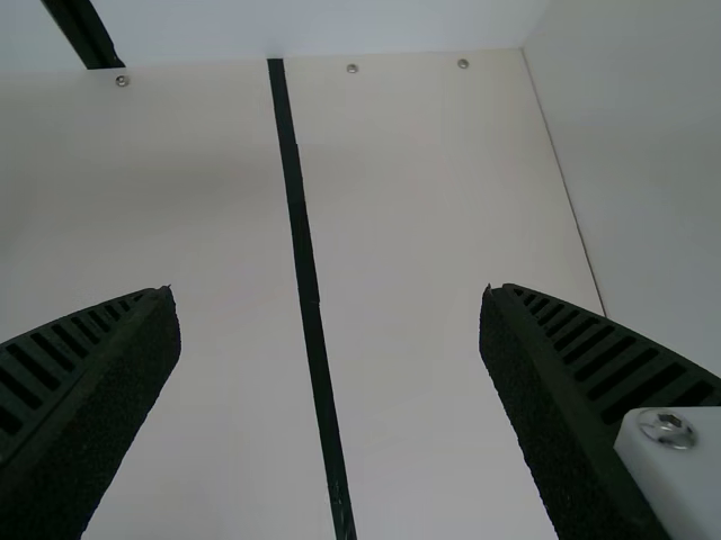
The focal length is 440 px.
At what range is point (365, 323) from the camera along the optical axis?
0.439 metres

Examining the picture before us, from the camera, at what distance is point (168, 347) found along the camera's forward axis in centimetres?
10.9

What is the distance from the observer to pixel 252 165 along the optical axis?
0.472 metres

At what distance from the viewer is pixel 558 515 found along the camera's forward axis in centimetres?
7.3

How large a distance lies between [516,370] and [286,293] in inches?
14.26

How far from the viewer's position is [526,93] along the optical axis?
0.548m

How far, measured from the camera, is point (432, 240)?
47.5 centimetres

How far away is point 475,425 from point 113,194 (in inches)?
16.83

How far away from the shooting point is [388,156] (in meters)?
0.496

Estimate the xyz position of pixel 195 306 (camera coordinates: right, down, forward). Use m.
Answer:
(-0.159, 0.036, 0.423)

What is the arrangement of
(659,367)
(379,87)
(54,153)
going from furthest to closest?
(379,87)
(54,153)
(659,367)

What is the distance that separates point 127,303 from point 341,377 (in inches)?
13.20

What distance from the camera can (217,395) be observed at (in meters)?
0.403

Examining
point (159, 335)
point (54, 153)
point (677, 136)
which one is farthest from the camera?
point (54, 153)

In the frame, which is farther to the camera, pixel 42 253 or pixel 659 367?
pixel 42 253

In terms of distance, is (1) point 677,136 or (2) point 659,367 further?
(1) point 677,136

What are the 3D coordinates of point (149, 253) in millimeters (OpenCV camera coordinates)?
(-208, -15, 432)

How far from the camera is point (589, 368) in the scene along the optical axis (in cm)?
8.0

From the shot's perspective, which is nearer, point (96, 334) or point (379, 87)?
point (96, 334)

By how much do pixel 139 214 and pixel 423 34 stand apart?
378mm

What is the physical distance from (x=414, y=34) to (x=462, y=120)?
0.116 m

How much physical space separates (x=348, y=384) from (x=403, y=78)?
1.187ft

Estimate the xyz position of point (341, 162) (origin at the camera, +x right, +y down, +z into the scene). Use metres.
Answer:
(-0.021, -0.117, 0.487)
